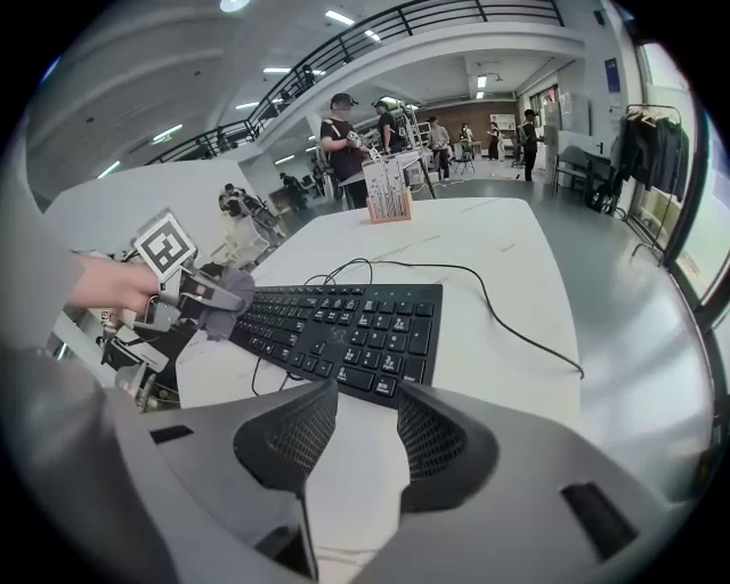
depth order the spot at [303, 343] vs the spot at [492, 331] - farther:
spot at [303, 343]
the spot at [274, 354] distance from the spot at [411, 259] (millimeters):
232
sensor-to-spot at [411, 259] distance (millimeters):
258
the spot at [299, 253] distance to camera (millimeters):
436
